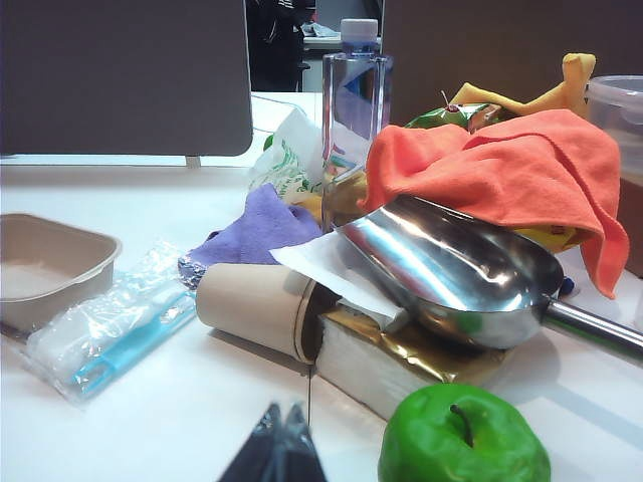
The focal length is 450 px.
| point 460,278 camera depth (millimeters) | 315 |
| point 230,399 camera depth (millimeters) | 321 |
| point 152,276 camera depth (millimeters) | 408 |
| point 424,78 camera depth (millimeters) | 668 |
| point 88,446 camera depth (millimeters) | 285 |
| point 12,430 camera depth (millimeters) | 294 |
